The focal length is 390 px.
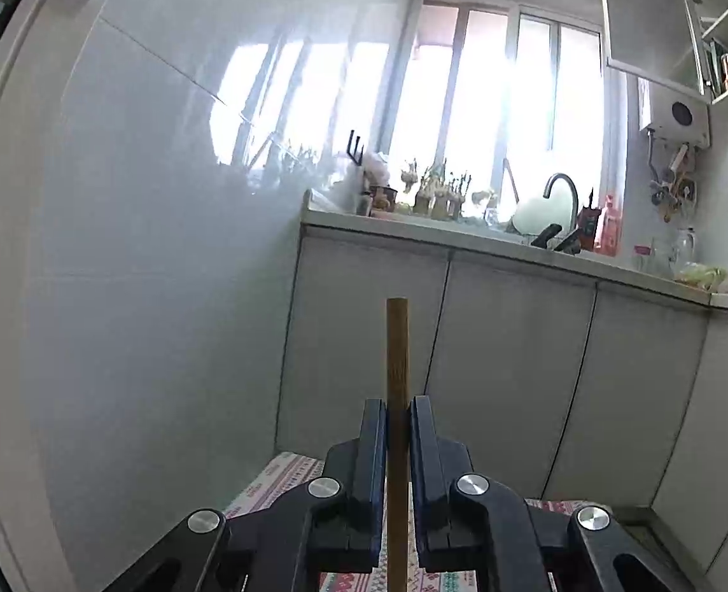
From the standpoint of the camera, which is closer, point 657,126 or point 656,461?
point 656,461

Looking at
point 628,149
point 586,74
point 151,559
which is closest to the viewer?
point 151,559

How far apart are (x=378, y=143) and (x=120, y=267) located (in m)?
1.44

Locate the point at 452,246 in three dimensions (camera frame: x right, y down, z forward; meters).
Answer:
(0.224, -0.126, 0.972)

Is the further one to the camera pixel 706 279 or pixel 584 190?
pixel 584 190

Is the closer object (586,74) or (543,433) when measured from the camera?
(543,433)

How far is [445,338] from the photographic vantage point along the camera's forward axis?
98.5 centimetres

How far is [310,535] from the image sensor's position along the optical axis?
62 millimetres

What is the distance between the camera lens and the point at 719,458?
2.038 ft

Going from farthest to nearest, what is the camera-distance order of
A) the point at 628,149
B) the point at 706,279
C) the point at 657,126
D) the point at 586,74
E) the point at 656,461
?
the point at 586,74 > the point at 628,149 > the point at 657,126 > the point at 706,279 > the point at 656,461

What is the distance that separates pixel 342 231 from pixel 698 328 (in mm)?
1078

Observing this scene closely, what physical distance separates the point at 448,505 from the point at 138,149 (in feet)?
1.79

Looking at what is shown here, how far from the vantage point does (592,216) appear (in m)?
1.41

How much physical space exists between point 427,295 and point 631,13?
4.964 feet

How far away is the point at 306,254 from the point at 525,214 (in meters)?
0.78

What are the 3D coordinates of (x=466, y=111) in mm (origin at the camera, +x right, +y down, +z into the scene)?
(462, -870, 1647)

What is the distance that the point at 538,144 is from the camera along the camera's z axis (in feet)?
5.16

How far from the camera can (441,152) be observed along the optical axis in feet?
5.46

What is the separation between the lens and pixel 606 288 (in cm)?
89.3

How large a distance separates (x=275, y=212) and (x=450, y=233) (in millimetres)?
436

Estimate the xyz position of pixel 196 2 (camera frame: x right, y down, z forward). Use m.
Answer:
(-0.266, -0.444, 0.428)

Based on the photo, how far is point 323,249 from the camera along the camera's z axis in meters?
1.05

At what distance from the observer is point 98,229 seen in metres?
0.41
